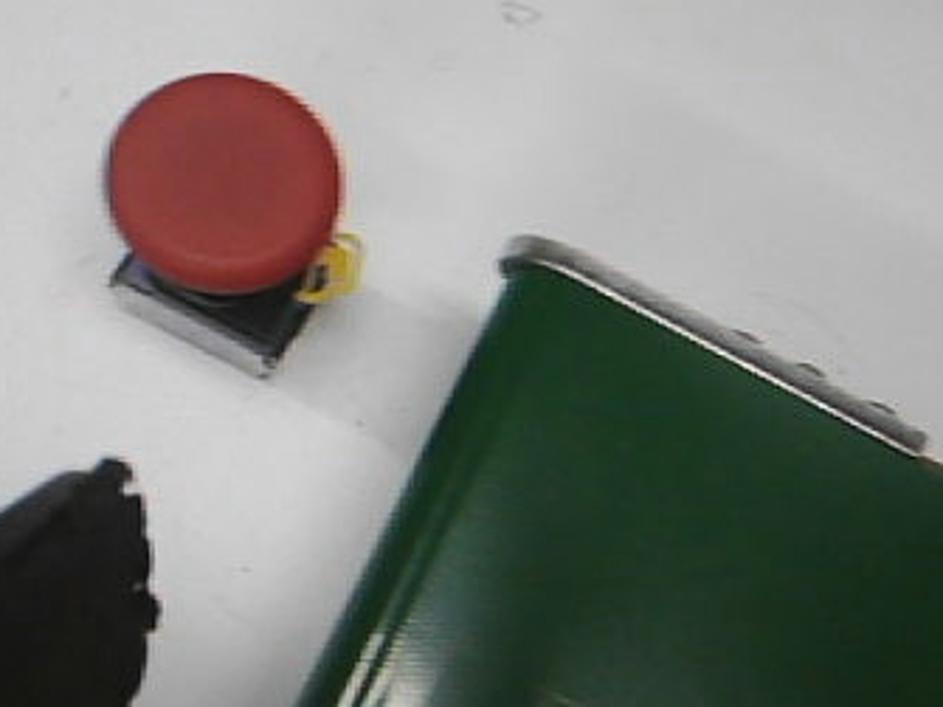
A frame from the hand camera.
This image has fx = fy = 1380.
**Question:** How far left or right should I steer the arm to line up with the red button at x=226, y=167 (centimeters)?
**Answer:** left by 5.9 centimeters

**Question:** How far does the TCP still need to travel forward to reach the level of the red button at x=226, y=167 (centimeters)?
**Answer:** 12.4 centimeters

